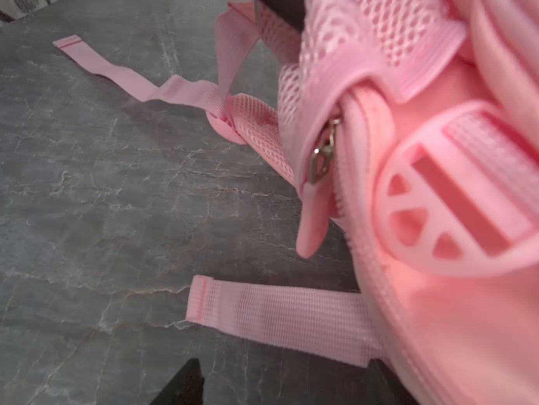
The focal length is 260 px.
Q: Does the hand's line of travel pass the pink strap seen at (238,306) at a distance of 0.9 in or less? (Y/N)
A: N
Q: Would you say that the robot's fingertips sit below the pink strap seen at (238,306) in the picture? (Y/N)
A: Y
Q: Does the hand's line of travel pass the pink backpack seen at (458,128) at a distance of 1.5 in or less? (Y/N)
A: N
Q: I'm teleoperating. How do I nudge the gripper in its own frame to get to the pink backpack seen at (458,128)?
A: right: 2.0 in, up: 3.1 in, forward: 0.6 in
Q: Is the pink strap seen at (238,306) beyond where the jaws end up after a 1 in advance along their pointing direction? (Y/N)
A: Y
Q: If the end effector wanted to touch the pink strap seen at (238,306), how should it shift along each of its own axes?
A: left: 1.0 in, down: 1.1 in, forward: 2.6 in
